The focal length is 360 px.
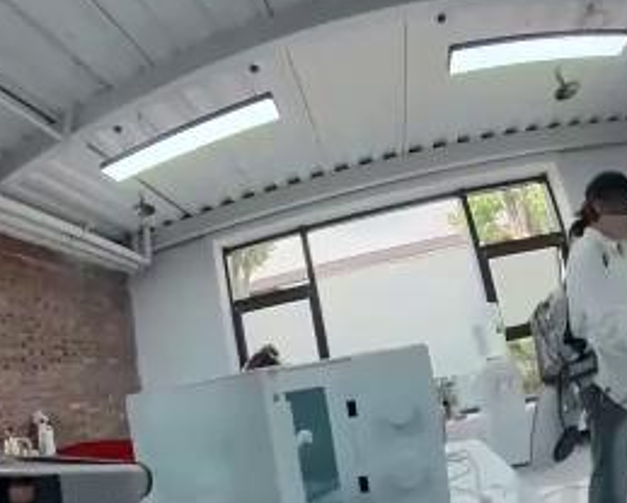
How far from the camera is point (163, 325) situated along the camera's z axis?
371.5cm

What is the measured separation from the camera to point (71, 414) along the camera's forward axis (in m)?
2.518

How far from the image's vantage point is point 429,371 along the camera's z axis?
40.5 cm

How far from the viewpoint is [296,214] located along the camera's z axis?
12.501 ft

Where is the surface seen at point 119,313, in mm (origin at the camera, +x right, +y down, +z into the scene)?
(-2106, 600, 3629)

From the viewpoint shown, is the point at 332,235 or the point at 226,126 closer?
the point at 226,126

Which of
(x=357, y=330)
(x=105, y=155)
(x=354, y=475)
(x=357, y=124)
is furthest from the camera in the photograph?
(x=357, y=330)

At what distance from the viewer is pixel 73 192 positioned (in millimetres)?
2859

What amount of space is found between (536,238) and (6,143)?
4.594 metres

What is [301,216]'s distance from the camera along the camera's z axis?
3.808 meters

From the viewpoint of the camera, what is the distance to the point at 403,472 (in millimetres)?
366

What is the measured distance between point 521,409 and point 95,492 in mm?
3079

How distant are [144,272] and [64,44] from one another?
271.9 centimetres

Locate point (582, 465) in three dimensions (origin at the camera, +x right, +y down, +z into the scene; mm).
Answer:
(2073, 1449, 2125)

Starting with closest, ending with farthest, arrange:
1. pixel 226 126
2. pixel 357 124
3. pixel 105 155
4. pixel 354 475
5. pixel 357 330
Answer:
1. pixel 354 475
2. pixel 226 126
3. pixel 105 155
4. pixel 357 124
5. pixel 357 330

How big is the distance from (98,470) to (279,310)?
3.600 metres

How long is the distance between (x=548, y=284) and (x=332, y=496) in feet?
12.443

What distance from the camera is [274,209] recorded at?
3.727 meters

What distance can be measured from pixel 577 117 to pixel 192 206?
393.9 cm

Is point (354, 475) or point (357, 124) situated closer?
point (354, 475)

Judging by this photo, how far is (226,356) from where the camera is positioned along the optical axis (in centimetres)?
348.9

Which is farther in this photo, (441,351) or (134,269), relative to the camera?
(134,269)

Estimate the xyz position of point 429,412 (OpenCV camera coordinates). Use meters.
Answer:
(0.140, 0.181, 0.391)
